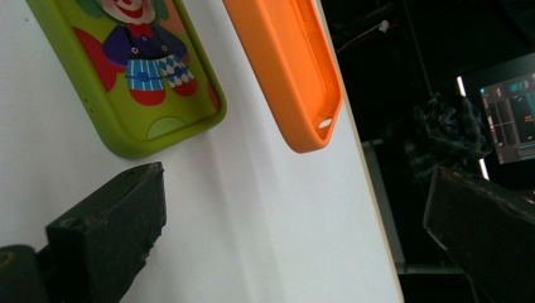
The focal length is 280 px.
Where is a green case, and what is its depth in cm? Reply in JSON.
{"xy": [139, 76], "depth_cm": 12.8}
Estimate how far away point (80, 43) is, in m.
0.11
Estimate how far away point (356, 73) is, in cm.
144.7
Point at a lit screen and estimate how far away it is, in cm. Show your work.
Position in the image: (511, 120)
Edge pixels: (507, 80), (507, 163)
Apparent span = 163 - 80 = 83 px
Physical span ≈ 31.8 cm
Distance = focal length · physical span / apparent span = 280 · 31.8 / 83 = 107.3 cm
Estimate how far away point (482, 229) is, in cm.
6.8
